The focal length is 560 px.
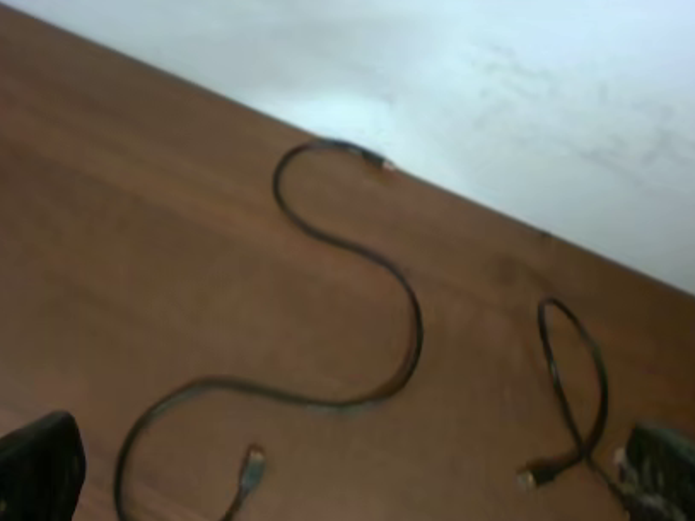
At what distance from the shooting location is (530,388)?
535mm

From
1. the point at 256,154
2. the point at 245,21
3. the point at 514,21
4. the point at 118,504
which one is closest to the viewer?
the point at 514,21

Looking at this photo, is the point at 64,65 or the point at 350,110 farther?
the point at 64,65

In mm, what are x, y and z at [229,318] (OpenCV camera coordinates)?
(-112, 55, 533)

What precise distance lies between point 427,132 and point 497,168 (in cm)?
7.9

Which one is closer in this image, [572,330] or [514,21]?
[514,21]

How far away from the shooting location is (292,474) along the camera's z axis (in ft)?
1.588

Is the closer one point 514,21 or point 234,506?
point 514,21

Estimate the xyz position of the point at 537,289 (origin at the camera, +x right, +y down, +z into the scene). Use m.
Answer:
(0.198, 0.030, 0.577)

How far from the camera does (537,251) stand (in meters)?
0.594

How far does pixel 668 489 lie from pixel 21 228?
600mm

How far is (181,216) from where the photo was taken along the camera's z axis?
571 millimetres

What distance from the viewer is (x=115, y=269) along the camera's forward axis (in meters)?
0.542

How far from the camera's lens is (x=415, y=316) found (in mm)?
552

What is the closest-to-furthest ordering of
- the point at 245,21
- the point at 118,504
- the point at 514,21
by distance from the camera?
the point at 514,21 < the point at 118,504 < the point at 245,21

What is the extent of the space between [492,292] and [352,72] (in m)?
0.261

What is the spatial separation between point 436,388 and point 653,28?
344 millimetres

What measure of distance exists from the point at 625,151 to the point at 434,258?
0.682 feet

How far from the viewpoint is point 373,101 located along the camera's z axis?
54.0 cm

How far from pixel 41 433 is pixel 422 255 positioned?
51.1cm

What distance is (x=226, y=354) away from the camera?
0.520 meters

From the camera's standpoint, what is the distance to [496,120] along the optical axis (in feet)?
1.614

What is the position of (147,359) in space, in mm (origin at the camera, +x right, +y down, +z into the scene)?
(-182, 90, 511)
